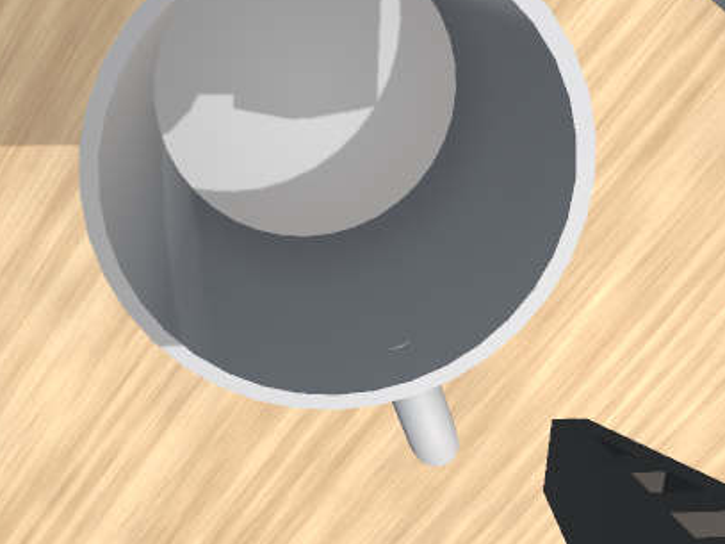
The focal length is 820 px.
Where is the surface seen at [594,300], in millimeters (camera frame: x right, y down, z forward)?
(65, 8, 242)

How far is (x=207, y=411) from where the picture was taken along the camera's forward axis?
241mm

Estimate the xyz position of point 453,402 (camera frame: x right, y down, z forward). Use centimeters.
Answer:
(2.6, 3.8, 24.9)

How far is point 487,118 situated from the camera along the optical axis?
0.599ft

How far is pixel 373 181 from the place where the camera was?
0.216 m

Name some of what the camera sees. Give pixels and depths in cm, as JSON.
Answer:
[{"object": "mug", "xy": [339, 163], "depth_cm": 21.3}]

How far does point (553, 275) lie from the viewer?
5.57 inches

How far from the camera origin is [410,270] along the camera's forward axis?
0.183 metres

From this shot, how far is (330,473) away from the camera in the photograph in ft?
0.834

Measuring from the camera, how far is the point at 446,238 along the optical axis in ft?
0.600

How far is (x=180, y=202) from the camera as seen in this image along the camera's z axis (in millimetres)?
192

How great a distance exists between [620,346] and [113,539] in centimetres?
16.5
